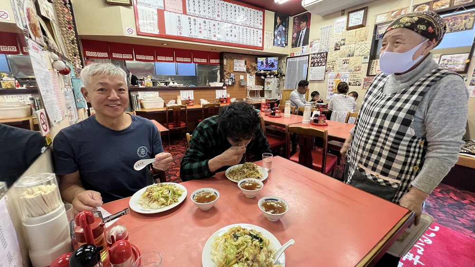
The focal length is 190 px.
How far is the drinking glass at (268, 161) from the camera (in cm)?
148.0
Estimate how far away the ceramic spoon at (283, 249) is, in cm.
74.7
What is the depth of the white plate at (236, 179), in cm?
144.4
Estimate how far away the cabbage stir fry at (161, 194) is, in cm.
111.9
